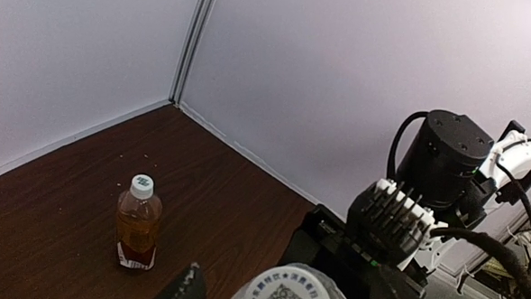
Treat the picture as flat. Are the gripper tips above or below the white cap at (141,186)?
below

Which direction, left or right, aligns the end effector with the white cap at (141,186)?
left

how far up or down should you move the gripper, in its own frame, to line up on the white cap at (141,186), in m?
down 0.133 m

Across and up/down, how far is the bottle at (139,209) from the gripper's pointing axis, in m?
left 0.198 m, down 0.167 m

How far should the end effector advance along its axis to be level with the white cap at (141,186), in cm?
22.7 cm

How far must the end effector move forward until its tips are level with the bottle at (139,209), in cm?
22.0 cm

